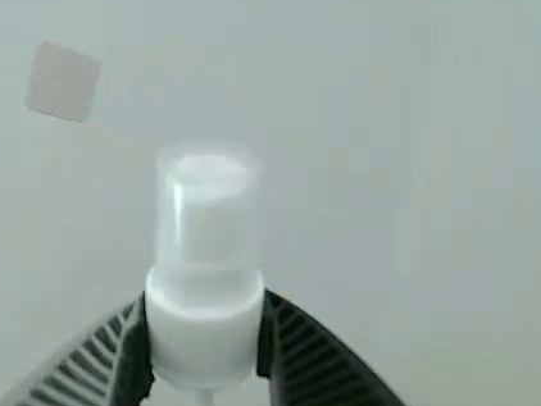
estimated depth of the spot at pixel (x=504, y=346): 0.838 m
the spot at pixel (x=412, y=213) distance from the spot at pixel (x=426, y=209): 0.026 m
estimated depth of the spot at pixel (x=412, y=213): 0.932 m
